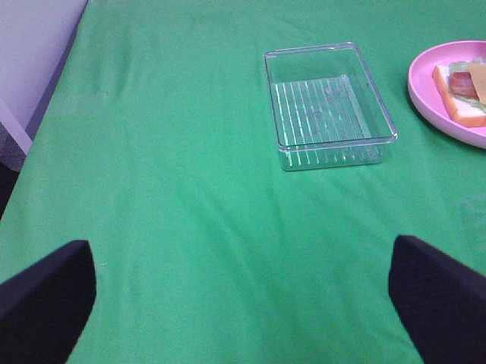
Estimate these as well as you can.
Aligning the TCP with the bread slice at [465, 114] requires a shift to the right.
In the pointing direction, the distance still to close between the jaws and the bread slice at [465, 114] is 0.348 m.
